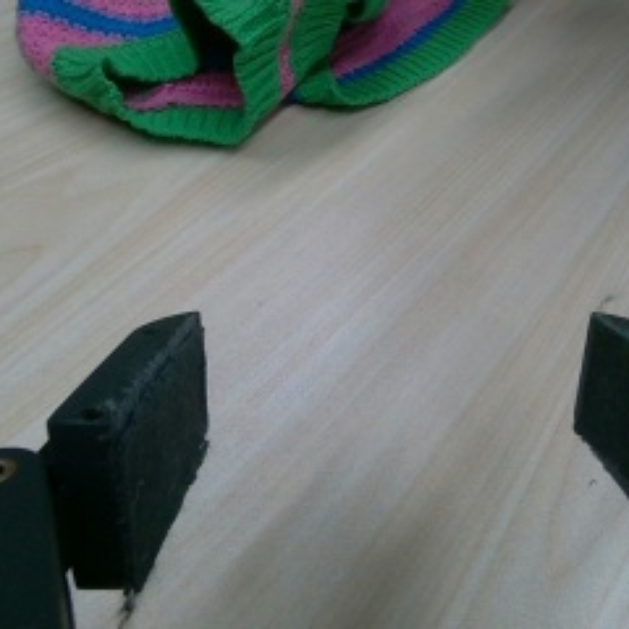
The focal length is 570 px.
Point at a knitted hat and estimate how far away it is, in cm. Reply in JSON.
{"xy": [187, 66], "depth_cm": 21.8}
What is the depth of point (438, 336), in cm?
16.5
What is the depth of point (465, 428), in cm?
14.9
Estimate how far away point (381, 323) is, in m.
0.17
